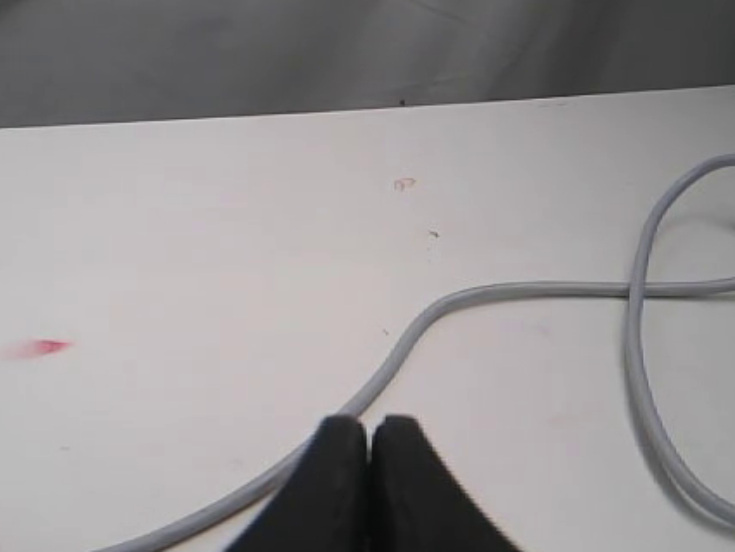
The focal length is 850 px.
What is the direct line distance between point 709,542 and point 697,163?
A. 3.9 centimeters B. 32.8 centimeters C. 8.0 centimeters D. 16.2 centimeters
B
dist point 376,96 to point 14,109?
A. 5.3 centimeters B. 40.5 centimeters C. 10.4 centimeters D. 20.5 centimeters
B
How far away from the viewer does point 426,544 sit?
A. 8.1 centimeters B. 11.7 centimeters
A
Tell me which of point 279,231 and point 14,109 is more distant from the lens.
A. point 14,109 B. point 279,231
A
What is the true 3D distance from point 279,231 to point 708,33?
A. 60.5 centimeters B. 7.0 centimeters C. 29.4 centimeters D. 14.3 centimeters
A
